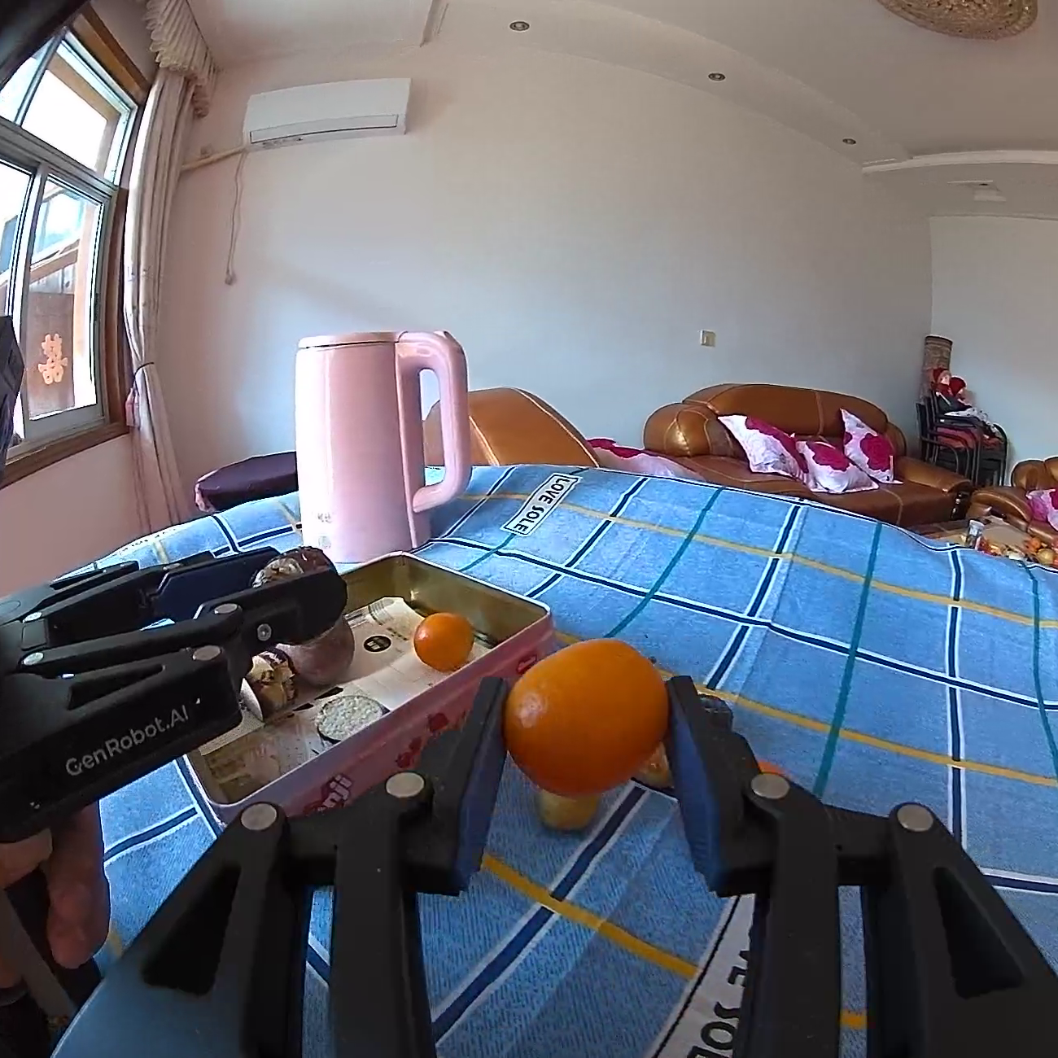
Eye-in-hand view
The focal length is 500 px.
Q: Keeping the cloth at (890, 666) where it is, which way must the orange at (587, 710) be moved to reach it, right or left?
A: right
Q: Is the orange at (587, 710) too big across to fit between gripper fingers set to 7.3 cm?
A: no
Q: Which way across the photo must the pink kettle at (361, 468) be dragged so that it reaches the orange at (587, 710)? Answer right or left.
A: right
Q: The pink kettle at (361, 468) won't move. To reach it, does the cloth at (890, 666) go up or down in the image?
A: up
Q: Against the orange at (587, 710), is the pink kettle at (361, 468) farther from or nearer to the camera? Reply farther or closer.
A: farther
